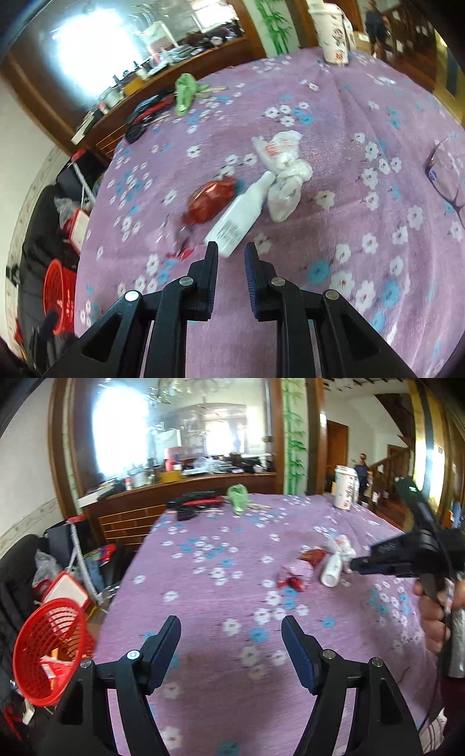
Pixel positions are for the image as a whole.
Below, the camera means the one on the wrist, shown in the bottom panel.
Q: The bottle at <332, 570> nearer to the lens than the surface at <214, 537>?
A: yes
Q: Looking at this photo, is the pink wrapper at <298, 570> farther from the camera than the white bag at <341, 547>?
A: no
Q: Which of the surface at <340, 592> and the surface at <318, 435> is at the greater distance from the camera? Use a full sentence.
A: Of the surface at <340, 592> and the surface at <318, 435>, the camera is farther from the surface at <318, 435>.
